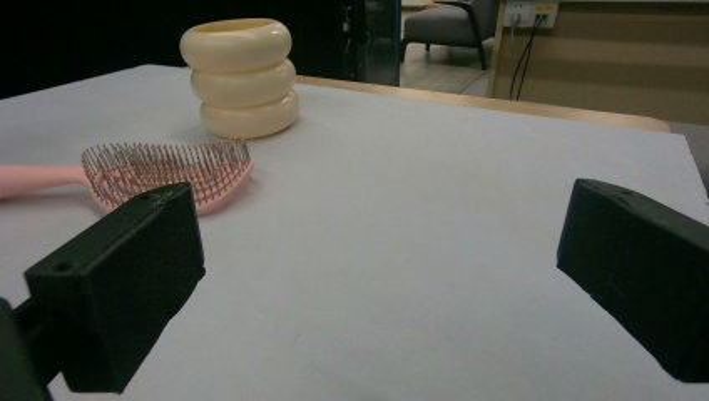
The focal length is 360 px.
<question>Point (107,189) from the hairbrush located at (158,174), distance?</question>
<answer>1.4 inches.</answer>
<question>distance from camera to the hairbrush located at (158,174)?</question>
<answer>11.0 inches.</answer>
<question>Could you check if point (584,50) is closer to the camera than 90 inches?</question>
<answer>Yes.</answer>
<question>Any idea how far point (668,114) is from point (168,338)?</question>
<answer>61.0 inches.</answer>
<question>Work out how far point (683,55) is from the camera's viewpoint.</question>
<answer>43.6 inches.</answer>
